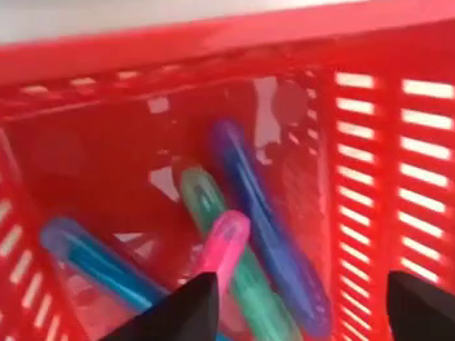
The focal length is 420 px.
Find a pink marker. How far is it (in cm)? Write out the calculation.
Position in the image: (226, 243)
Edges: (204, 243), (239, 256)
Size in pixels = √((239 - 204)² + (256 - 243)²) = 37 px
Physical size ≈ 1.0 cm
Depth = focal length · physical size / size in pixels = 420 · 1.0 / 37 = 11.4 cm
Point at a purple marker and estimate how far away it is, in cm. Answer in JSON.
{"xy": [265, 224], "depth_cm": 12.7}
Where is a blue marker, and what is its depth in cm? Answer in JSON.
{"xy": [110, 288], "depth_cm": 11.6}
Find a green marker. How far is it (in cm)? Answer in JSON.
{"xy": [244, 288], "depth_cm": 12.7}
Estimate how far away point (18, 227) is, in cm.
10.0
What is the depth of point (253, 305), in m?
0.130
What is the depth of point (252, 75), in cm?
11.3
